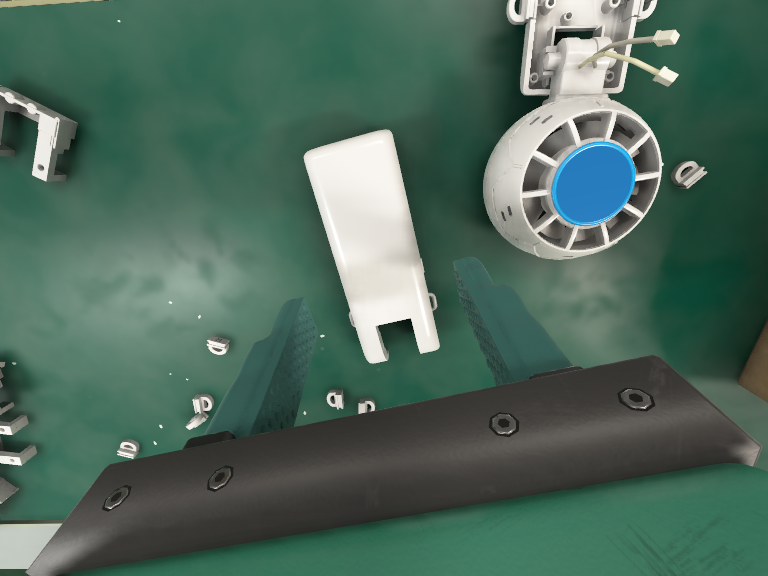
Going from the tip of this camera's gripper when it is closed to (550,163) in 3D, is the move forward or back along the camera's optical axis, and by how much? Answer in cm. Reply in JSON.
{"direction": "back", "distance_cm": 2.0}

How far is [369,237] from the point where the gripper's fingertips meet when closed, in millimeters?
32

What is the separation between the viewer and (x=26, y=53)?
0.17 meters

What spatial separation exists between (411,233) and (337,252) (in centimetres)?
3.8

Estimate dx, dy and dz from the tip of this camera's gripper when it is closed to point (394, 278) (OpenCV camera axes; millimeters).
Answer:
(6, -9, 20)

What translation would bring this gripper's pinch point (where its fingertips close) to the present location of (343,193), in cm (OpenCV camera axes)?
(-1.8, -4.8, 0.6)

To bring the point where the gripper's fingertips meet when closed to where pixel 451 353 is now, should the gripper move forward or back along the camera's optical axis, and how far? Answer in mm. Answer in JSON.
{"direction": "forward", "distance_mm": 67}

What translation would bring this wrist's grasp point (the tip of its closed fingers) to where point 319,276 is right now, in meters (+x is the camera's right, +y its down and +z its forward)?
(-0.038, -0.011, 0.052)

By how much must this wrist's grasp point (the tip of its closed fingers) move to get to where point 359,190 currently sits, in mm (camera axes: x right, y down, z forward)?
(-11, -50, 6)

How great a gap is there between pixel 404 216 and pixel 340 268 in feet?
0.14

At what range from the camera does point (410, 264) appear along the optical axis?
0.557 ft

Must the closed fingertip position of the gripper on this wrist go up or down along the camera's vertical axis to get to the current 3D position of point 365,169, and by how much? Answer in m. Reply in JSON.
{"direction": "up", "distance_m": 0.058}

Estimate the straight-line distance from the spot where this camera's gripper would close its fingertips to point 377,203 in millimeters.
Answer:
45

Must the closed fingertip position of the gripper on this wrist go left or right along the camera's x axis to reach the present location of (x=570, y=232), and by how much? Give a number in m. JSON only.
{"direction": "right", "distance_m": 0.079}

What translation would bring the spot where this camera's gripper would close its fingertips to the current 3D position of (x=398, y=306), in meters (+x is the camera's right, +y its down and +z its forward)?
(0.008, 0.005, 0.025)

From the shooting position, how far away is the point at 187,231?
0.646ft

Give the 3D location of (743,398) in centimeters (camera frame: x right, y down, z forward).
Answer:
(23.9, 7.3, 22.6)

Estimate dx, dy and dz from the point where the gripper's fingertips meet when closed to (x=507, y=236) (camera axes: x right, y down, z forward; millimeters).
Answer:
(59, -29, 8)

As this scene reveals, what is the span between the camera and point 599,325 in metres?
0.21

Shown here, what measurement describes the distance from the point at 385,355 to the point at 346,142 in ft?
0.37
